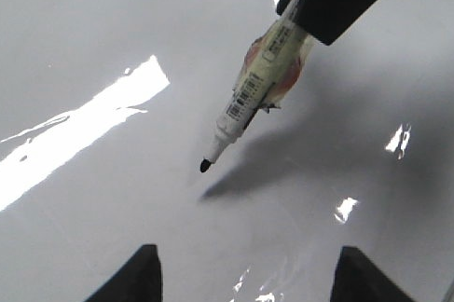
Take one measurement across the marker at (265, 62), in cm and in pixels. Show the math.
Actual span ≈ 2.7 cm
Opposite edges: (247, 52), (296, 79)
Span in pixels = sqrt((296 - 247)^2 + (79 - 52)^2) = 56 px
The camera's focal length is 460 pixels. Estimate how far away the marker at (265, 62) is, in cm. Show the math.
Depth = focal length * actual span / span in pixels = 460 * 2.7 / 56 = 22.2 cm
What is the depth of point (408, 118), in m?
0.30
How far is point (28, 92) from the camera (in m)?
0.24
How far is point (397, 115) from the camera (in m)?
0.30
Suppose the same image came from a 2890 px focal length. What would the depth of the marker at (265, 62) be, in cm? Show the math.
Depth = focal length * actual span / span in pixels = 2890 * 2.7 / 56 = 139.3 cm
